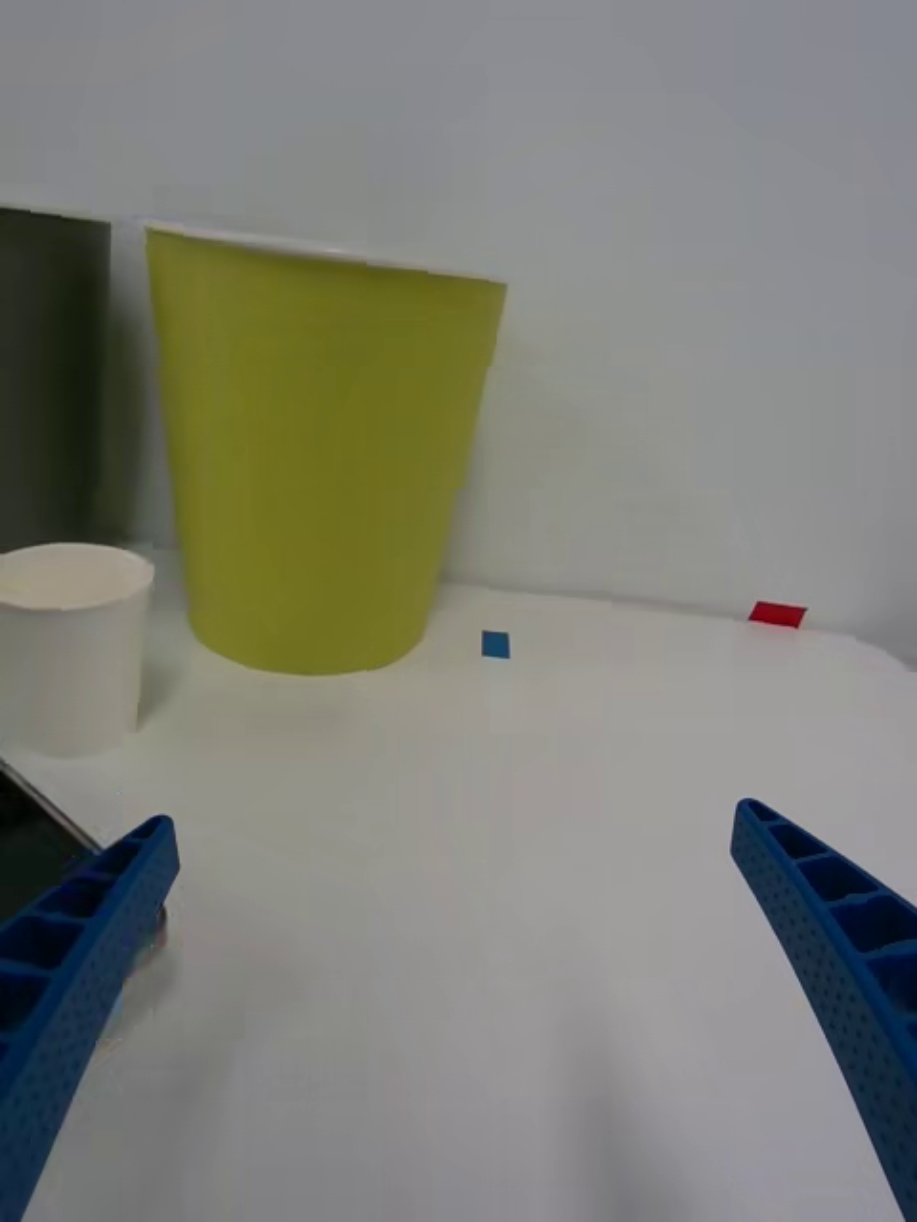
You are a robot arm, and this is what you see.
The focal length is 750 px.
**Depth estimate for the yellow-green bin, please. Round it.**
38 centimetres.

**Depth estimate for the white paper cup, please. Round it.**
31 centimetres.

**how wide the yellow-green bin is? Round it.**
17 centimetres.

